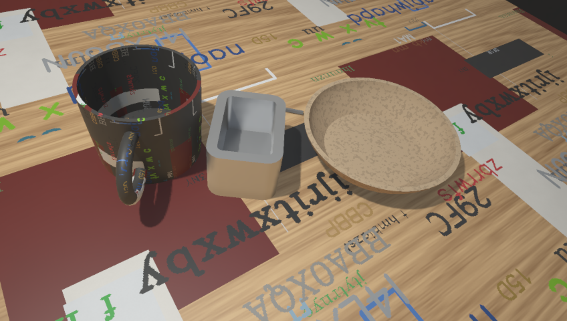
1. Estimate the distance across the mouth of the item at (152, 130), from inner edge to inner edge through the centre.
83 mm.
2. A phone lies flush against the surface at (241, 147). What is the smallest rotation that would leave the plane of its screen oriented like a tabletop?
0 degrees.
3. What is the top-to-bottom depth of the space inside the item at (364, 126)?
27 mm.
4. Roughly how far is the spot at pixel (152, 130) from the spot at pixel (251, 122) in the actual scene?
100 mm.
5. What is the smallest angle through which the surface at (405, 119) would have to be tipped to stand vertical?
42 degrees.
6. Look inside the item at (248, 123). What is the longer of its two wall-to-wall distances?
61 mm.
